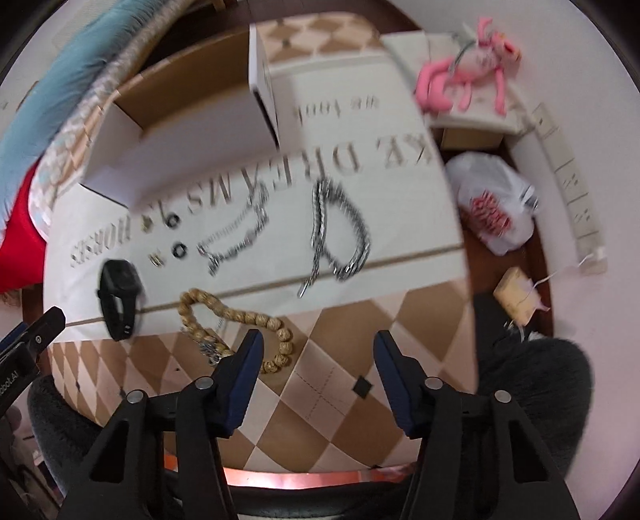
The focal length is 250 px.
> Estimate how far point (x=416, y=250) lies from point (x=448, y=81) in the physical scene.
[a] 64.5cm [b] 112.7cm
a
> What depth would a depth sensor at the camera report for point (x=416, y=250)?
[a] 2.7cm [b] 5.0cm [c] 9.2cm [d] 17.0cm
d
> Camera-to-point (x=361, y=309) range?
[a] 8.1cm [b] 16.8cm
b
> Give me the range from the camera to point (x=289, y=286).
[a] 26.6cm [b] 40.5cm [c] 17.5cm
c
